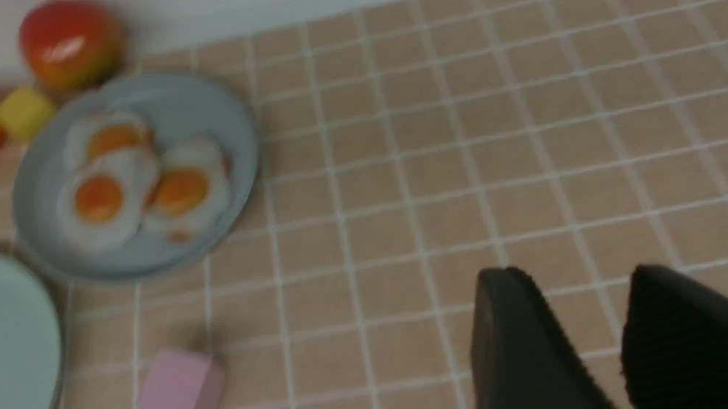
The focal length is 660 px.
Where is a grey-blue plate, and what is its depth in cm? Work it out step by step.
Location: (186, 106)
Opposite edges: (12, 203), (258, 152)
Apparent span = sqrt((258 - 12)^2 + (203 - 152)^2) = 251 px
True span ≈ 18.9 cm
Distance from the camera = focal length * true span / apparent span = 660 * 18.9 / 251 = 49.7 cm
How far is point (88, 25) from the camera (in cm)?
52.1
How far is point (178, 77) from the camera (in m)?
0.534
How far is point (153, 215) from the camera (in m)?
0.476
